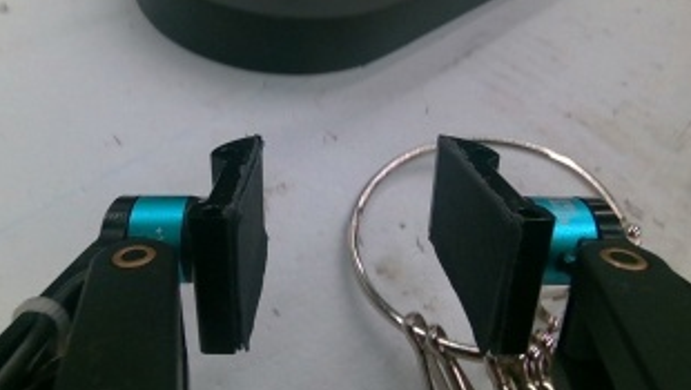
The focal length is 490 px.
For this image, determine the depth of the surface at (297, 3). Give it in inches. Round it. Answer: The camera is 10in from the surface at (297, 3).
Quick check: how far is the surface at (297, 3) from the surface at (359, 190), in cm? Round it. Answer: Around 12cm, point to point.
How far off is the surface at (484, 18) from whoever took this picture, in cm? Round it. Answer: Estimated at 26cm.
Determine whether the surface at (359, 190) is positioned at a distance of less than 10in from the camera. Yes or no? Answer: Yes
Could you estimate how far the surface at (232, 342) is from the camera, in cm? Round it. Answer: Approximately 8cm.
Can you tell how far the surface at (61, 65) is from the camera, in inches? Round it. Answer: 8in from the camera.
